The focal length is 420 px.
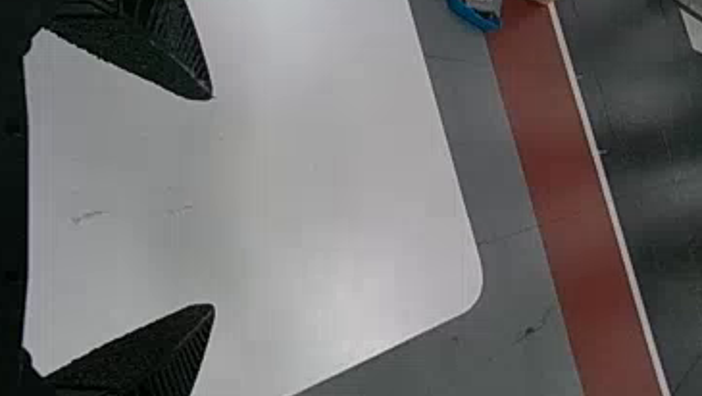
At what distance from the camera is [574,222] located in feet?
7.128

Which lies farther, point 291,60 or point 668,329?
point 668,329

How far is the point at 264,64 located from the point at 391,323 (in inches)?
9.05

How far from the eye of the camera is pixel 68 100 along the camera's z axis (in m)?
0.249

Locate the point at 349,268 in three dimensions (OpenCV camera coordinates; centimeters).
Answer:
(-0.1, 5.5, 33.0)

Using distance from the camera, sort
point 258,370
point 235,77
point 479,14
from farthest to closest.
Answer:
point 479,14 > point 235,77 > point 258,370

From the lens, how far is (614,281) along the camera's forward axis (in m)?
2.278

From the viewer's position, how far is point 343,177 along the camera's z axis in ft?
1.139

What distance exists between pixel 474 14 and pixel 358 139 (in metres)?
1.875

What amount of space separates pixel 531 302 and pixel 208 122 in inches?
71.37

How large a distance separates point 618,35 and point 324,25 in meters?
3.887

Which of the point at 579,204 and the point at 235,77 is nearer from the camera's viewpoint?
the point at 235,77

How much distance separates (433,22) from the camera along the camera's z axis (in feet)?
6.058

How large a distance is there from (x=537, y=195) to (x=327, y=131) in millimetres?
1920

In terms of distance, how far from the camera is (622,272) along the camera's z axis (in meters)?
2.373

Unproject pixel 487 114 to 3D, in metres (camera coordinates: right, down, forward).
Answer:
(0.642, -0.393, 1.924)

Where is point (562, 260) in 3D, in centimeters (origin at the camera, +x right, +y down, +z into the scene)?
(105.7, 31.2, 201.4)

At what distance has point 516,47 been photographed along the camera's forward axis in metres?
2.248

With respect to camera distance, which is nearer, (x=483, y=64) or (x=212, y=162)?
(x=212, y=162)

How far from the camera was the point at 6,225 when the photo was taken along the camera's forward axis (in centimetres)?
9.9

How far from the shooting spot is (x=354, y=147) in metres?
0.361

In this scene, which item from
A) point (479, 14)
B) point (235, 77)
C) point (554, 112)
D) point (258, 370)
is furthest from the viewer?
point (554, 112)

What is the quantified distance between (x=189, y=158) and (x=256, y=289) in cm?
9.7
